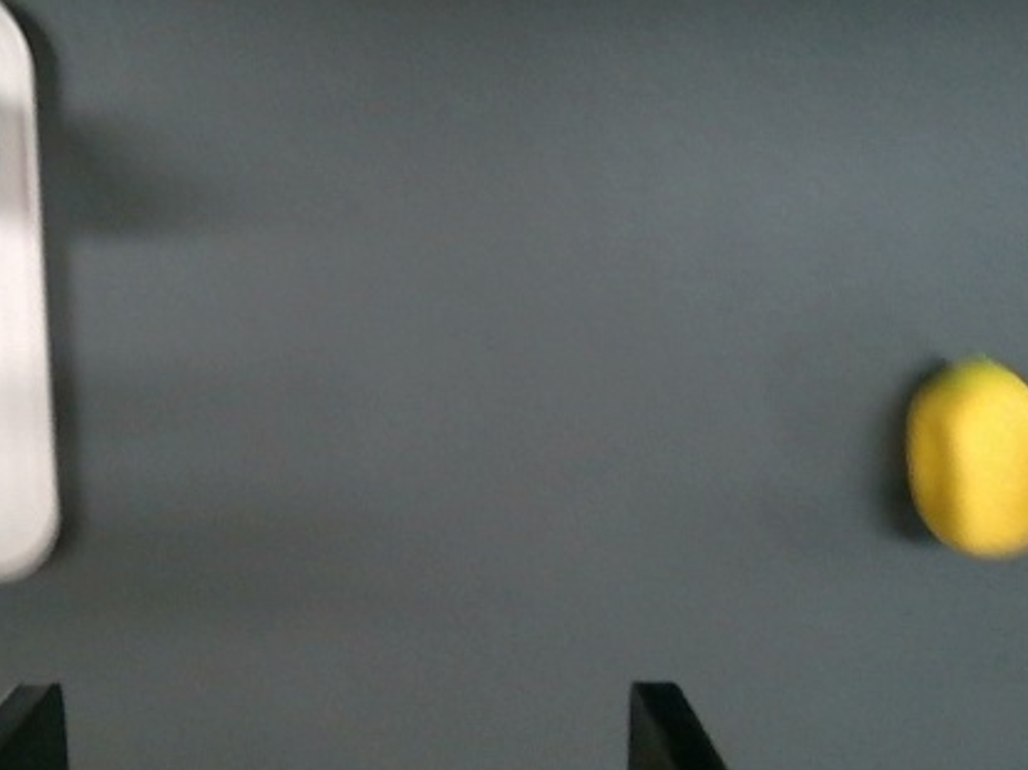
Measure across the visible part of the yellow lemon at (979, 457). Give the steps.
Actual size ≈ 8.7 cm
Edge pixels: (979, 358), (979, 560)
Size in pixels = 560 − 358 = 202 px
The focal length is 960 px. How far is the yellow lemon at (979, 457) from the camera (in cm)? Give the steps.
Distance = focal length × actual size ÷ size in pixels = 960 × 8.7 ÷ 202 = 41.3 cm
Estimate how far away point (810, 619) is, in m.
0.461
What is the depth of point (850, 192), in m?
0.420
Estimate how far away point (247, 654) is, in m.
0.465
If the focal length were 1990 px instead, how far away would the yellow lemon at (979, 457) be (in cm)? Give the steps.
Distance = focal length × actual size ÷ size in pixels = 1990 × 8.7 ÷ 202 = 85.7 cm
